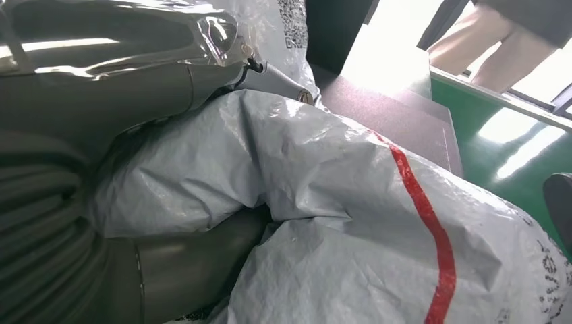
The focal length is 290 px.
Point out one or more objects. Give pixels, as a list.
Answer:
- package (351,223)

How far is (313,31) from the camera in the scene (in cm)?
29.2
